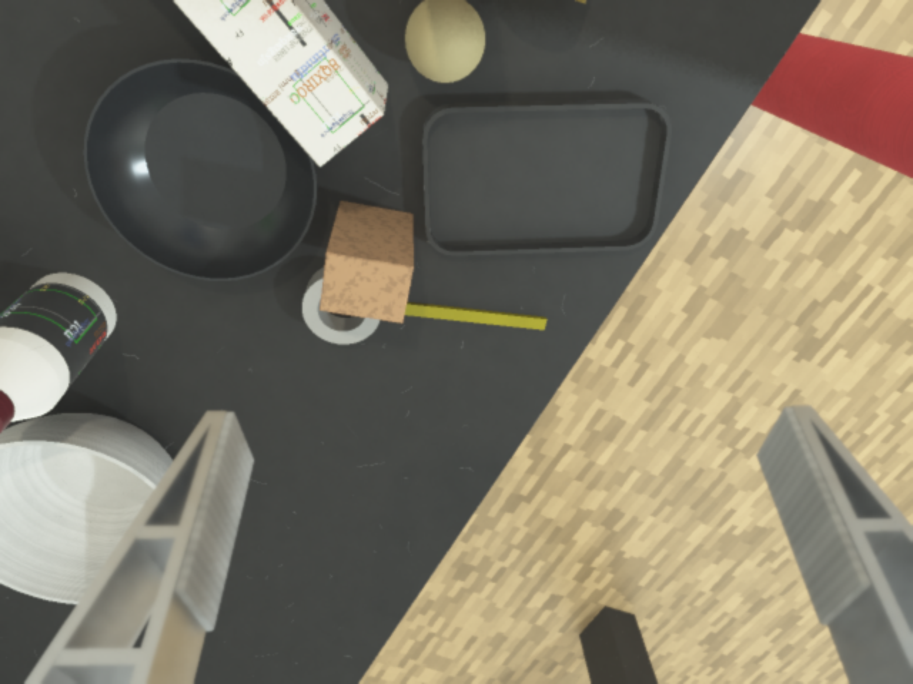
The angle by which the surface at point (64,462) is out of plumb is 90°.
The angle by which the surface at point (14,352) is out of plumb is 31°.
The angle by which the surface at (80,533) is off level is 56°.
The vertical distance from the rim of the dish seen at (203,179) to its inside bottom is 30 millimeters.
